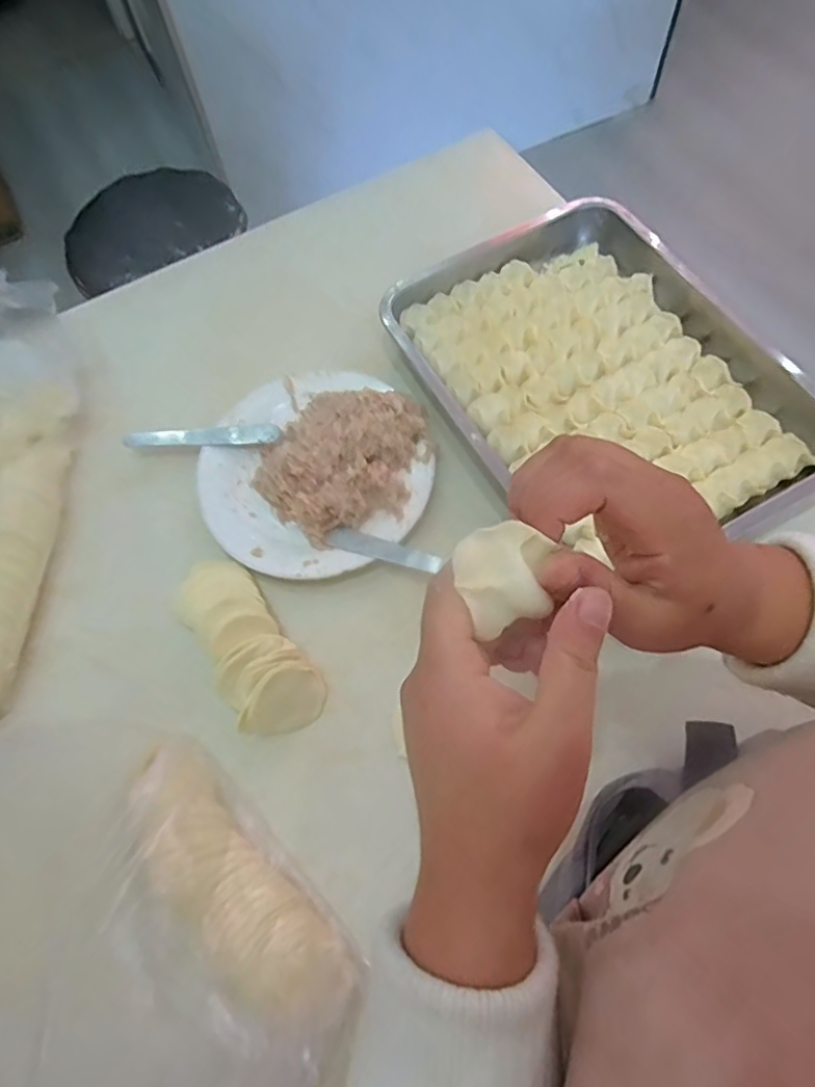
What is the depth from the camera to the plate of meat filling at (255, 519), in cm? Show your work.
Edges: (196, 475), (435, 475)
Actual size across the line of sight ≈ 22.8 cm
Size in pixels = 435 − 196 = 239 px
Focal length ≈ 590 px
Depth = focal length × actual size ÷ size in pixels = 590 × 22.8 ÷ 239 = 56.3 cm
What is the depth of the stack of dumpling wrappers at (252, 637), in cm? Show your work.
Edges: (202, 561), (295, 731)
Actual size across the line of sight ≈ 16.4 cm
Size in pixels = √((295 − 202)² + (731 − 561)²) = 194 px
Depth = focal length × actual size ÷ size in pixels = 590 × 16.4 ÷ 194 = 49.9 cm
